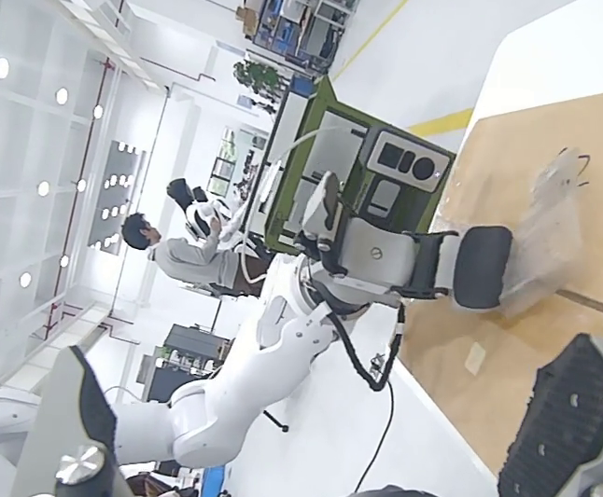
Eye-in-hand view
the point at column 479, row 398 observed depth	29.3 cm
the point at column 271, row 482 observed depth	307.0 cm
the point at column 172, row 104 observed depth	674.9 cm
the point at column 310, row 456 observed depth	259.4 cm
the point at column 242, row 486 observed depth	369.0 cm
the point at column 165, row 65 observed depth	666.0 cm
